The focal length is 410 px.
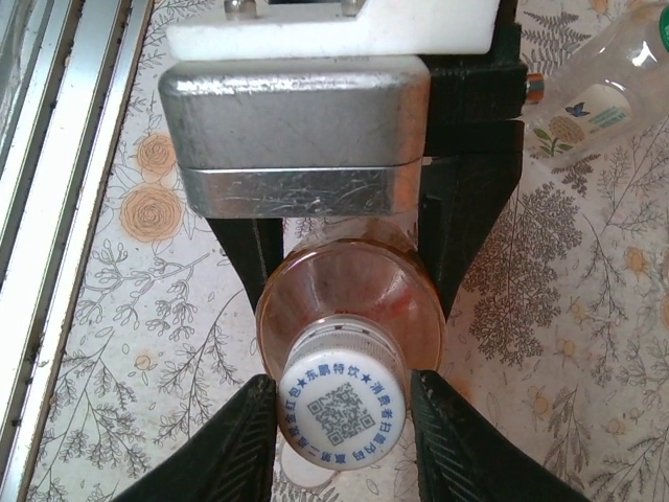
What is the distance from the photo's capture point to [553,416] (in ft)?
0.956

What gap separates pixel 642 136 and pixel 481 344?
224 millimetres

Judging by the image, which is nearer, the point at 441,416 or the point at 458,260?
the point at 441,416

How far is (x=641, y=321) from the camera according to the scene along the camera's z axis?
1.021 ft

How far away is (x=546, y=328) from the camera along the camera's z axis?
0.299 meters

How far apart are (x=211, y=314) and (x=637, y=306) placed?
0.318 meters

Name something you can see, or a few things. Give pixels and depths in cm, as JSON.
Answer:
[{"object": "white cap", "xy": [344, 402], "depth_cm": 9.0}]

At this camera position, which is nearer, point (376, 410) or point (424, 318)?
point (376, 410)

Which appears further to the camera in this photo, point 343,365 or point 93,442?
point 93,442

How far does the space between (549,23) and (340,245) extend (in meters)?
0.329

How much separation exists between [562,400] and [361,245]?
25.4 centimetres

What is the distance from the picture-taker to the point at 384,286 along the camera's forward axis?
0.129 m

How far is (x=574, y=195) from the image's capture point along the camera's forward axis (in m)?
0.316

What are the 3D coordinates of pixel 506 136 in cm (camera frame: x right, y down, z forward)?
(5.0, -3.5, 11.8)

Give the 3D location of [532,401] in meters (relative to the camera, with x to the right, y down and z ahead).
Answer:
(0.141, 0.105, 0.291)

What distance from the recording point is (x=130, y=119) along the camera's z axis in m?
0.274

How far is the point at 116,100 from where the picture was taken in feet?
0.893

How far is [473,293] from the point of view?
29.4cm
